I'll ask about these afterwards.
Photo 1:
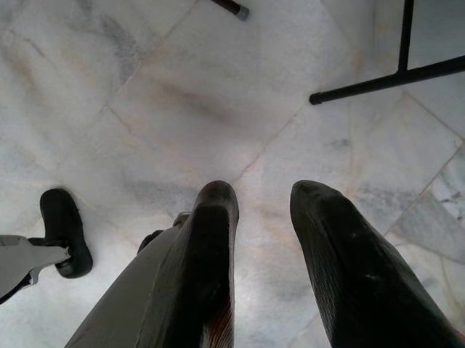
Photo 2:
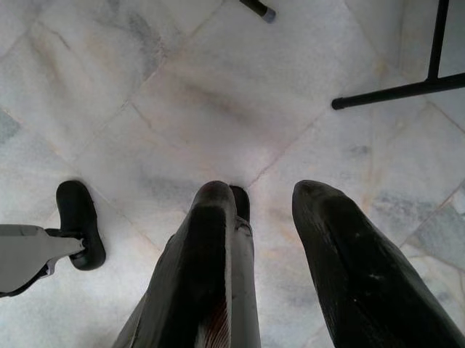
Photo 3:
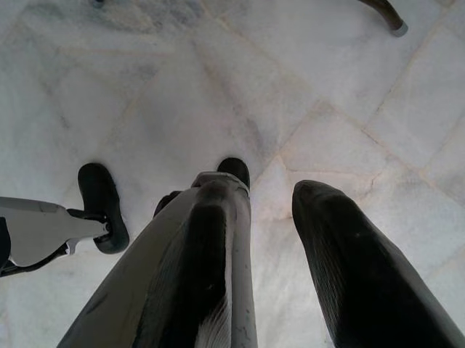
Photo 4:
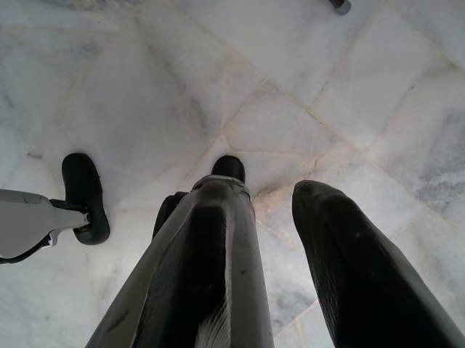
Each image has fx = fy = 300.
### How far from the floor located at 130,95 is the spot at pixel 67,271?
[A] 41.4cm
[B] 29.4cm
A

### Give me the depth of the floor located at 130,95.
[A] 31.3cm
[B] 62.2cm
B

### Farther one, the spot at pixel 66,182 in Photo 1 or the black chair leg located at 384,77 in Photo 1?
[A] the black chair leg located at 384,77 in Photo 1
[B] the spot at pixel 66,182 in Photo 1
B

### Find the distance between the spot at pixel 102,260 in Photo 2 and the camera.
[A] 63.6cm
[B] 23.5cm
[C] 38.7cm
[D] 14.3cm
A

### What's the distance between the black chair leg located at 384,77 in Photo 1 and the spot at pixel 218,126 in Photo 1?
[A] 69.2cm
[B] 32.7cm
B

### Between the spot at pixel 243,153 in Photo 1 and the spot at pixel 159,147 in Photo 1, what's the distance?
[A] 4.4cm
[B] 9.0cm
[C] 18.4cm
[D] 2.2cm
C

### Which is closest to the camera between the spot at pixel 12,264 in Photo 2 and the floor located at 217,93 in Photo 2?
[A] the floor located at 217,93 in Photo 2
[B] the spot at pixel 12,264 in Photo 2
B

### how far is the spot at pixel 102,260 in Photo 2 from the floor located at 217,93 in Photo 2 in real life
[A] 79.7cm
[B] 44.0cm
B

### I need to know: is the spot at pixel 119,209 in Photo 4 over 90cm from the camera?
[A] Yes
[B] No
B

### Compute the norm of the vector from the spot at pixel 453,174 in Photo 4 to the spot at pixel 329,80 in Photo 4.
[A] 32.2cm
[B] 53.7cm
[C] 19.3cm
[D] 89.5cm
A

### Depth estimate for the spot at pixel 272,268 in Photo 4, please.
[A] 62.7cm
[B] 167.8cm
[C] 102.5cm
A

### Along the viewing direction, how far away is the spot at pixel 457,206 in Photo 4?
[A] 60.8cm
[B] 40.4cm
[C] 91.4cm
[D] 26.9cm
A

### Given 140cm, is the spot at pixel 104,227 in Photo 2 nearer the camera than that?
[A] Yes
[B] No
A

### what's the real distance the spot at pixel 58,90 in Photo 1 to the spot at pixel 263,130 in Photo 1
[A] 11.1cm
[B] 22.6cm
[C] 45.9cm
C

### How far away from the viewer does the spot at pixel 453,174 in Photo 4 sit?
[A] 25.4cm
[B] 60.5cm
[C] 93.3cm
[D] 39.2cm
B

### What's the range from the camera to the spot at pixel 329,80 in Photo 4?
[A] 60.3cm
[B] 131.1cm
A

